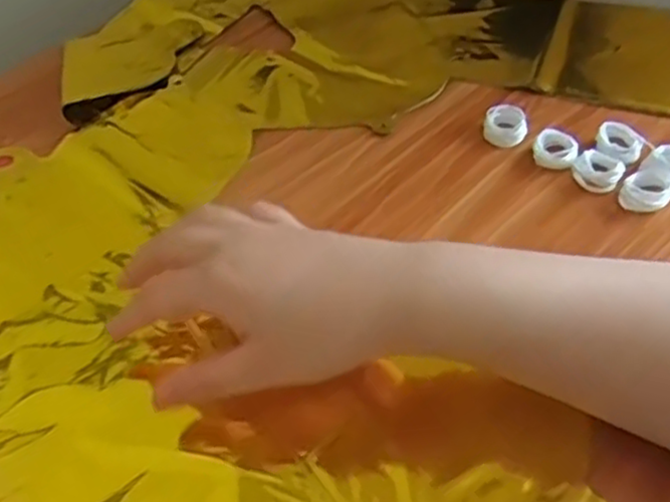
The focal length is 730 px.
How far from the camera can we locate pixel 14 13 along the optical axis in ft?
2.611

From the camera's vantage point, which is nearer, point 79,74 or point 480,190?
point 480,190

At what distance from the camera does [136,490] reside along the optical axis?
34.7cm

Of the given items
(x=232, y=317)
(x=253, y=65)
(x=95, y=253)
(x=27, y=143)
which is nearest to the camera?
(x=232, y=317)

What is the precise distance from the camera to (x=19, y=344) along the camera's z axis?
1.339 ft

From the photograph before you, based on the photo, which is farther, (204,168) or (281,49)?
(281,49)

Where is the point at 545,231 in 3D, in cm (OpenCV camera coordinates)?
(13.2, -1.2, 45.6)

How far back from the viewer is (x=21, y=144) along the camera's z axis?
0.513 metres

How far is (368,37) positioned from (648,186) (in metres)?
0.251

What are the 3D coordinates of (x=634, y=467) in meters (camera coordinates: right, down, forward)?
(0.137, 0.099, 0.333)

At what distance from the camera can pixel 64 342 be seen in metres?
0.406

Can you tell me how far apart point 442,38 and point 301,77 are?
0.392 feet

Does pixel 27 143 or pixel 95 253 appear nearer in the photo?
pixel 95 253

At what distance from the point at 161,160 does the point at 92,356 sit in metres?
0.153

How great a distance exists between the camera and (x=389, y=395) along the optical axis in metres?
0.377

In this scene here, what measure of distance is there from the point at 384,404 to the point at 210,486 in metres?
0.095

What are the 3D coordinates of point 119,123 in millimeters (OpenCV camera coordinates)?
(-151, -89, 517)

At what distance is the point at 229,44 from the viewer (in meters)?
0.583

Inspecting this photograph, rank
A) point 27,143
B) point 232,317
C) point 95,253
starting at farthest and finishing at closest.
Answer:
point 27,143 > point 95,253 > point 232,317

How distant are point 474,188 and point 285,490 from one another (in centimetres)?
22.4

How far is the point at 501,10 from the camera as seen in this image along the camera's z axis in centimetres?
65.6

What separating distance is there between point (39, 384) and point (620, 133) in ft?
1.268

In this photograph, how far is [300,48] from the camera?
57.7 cm
